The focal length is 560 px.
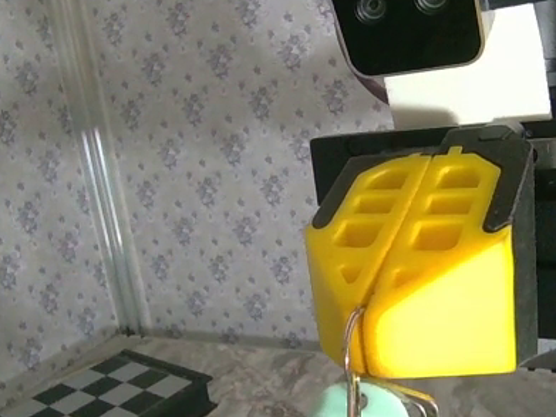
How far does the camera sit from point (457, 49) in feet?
0.518

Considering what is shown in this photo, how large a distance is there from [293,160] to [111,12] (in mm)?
365

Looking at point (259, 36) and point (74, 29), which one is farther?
point (74, 29)

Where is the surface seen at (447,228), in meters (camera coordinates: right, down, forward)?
(0.037, 0.004, 0.120)

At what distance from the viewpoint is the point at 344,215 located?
138mm

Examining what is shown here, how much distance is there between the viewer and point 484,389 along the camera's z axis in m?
0.645

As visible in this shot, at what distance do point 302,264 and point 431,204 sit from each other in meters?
0.748

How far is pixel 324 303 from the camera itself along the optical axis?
122mm

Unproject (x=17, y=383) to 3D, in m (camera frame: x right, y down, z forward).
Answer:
(-0.374, 0.254, 0.831)

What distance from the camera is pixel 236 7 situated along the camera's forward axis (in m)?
0.823

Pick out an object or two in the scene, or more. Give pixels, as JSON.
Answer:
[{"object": "teal key", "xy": [332, 412]}, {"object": "keyring", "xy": [351, 363]}]

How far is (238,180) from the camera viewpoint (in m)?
0.888

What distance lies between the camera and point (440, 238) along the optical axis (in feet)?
0.393

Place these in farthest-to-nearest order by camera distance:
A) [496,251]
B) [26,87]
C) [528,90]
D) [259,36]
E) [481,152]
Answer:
1. [26,87]
2. [259,36]
3. [528,90]
4. [481,152]
5. [496,251]

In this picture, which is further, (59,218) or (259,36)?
(59,218)

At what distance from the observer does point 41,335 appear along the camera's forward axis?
2.873ft

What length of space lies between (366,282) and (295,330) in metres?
0.817
